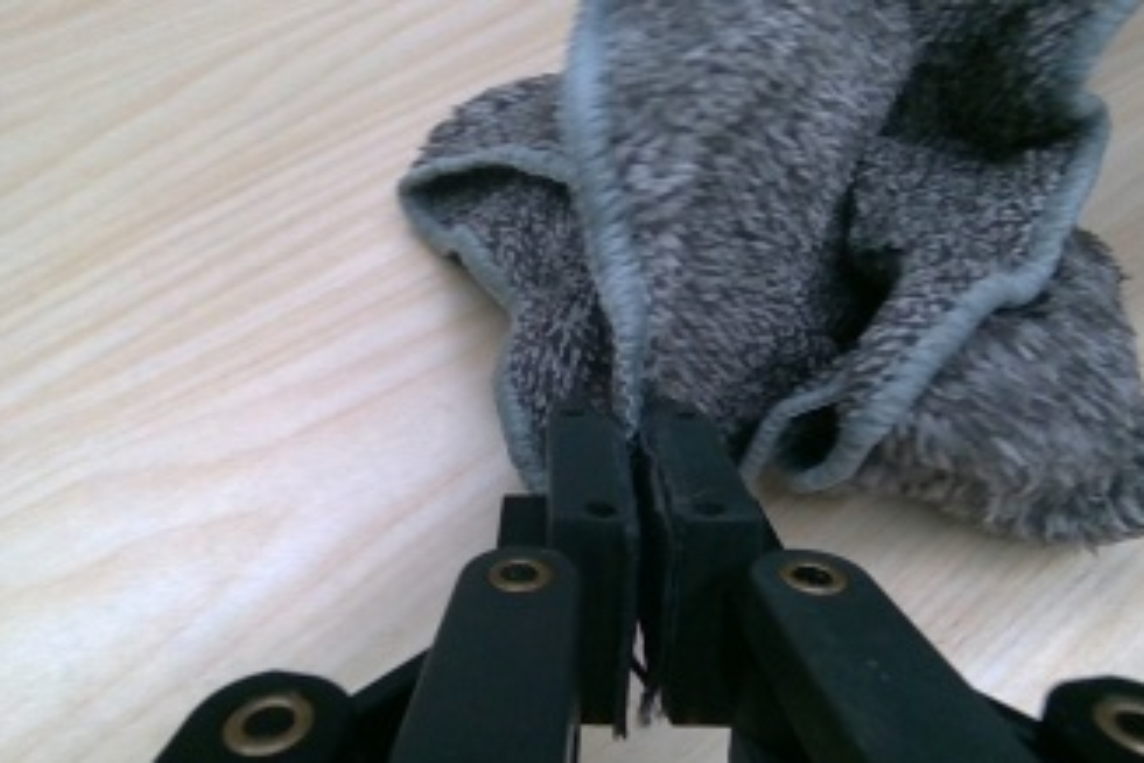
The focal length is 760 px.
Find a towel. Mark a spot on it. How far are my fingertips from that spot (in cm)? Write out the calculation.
Where the fingertips would meet: at (621, 471), depth ~ 11.4 cm
Towel: at (865, 264), depth ~ 13.4 cm
Ahead = object depth - fingertip depth = 13.4 - 11.4 = 2.0 cm
Right of the fingertips ~ 4.5 cm
Down from the fingertips ~ -3.5 cm
Straight-line distance = sqrt(ahead**2 + right**2 + down**2) = sqrt(2.0**2 + 4.5**2 + (-3.5)**2) = 6.0 cm
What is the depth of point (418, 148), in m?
0.195
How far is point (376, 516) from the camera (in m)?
0.146
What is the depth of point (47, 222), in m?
0.179
